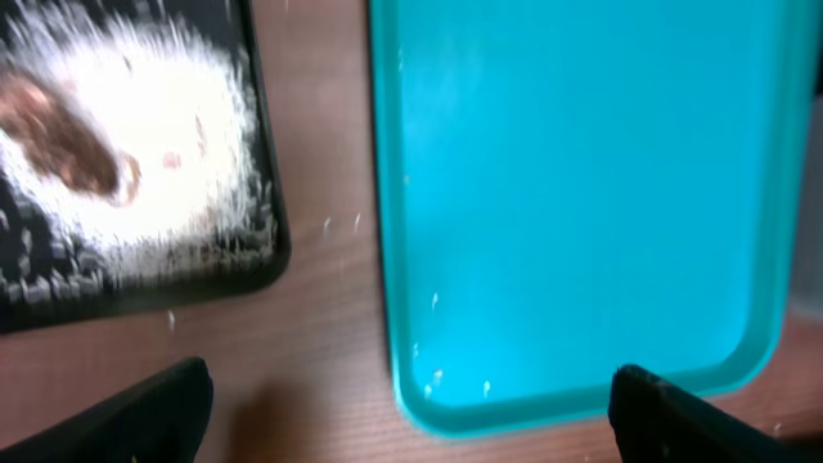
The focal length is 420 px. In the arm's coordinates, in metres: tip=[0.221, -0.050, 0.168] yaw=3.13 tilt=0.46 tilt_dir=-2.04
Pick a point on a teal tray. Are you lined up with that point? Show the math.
Teal tray: pixel (593, 121)
Where the gripper would land: (351, 273)
Gap right in the picture ~ 0.157 m
Gap up in the picture ~ 0.100 m
Picture right, in the arm's axes = (cos(yaw), sin(yaw)) = (cos(3.13), sin(3.13)) = (-1.000, 0.012)
Picture up, in the arm's axes = (-sin(yaw), cos(yaw)) = (-0.012, -1.000)
Move = gap right * picture right + gap up * picture up = 0.157 * (-1.000, 0.012) + 0.100 * (-0.012, -1.000) = (-0.158, -0.098) m
Target = tip + move = (0.221, -0.050) + (-0.158, -0.098) = (0.063, -0.148) m
Length of the move = sqrt((-0.158)**2 + (-0.098)**2) = 0.186 m
Lined up (within 0.02 m)? 0.186 >= 0.02, so no
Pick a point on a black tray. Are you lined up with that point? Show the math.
Black tray: pixel (46, 304)
Where the gripper would land: (351, 273)
Gap right in the picture ~ -0.165 m
Gap up in the picture ~ -0.014 m
Picture right, in the arm's axes = (cos(yaw), sin(yaw)) = (cos(3.13), sin(3.13)) = (-1.000, 0.012)
Picture up, in the arm's axes = (-sin(yaw), cos(yaw)) = (-0.012, -1.000)
Move = gap right * picture right + gap up * picture up = -0.165 * (-1.000, 0.012) + (-0.014) * (-0.012, -1.000) = (0.165, 0.012) m
Target = tip + move = (0.221, -0.050) + (0.165, 0.012) = (0.386, -0.038) m
Length of the move = sqrt(0.165**2 + 0.012**2) = 0.165 m
Lined up (within 0.02 m)? 0.165 >= 0.02, so no
